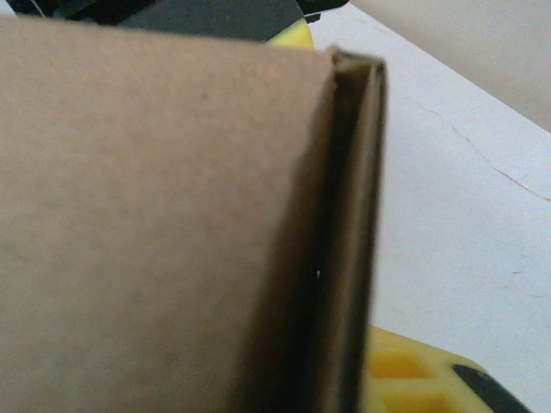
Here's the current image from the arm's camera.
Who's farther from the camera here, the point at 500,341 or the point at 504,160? The point at 504,160.
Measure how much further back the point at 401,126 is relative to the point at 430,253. 2.6 inches.
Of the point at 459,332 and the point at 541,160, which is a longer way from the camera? The point at 541,160.
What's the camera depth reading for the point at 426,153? 9.8 inches.
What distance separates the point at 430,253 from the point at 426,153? 3.3 inches.
